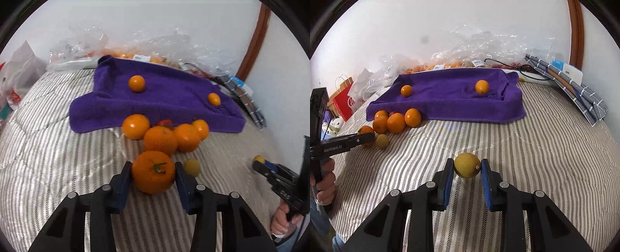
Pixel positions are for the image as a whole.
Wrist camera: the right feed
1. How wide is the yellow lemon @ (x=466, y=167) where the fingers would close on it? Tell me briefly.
The estimated width of the yellow lemon @ (x=466, y=167) is 0.024 meters.
